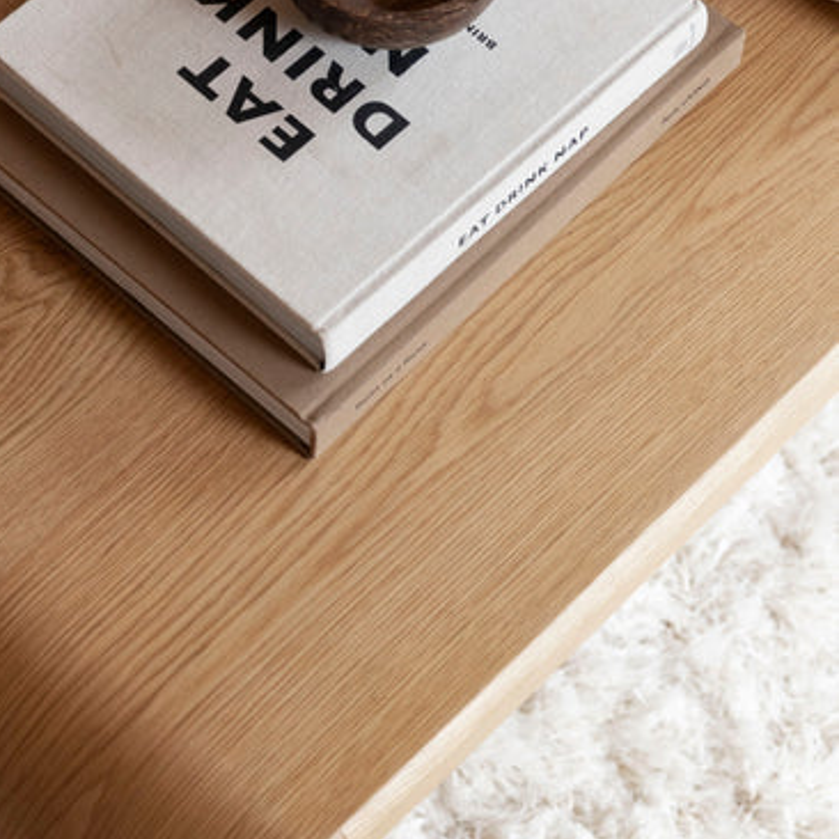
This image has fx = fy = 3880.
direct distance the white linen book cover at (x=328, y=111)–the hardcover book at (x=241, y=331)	0.1 metres.
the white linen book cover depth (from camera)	1.8 metres.
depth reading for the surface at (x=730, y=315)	1.8 metres.
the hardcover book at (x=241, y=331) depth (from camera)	1.8 metres.
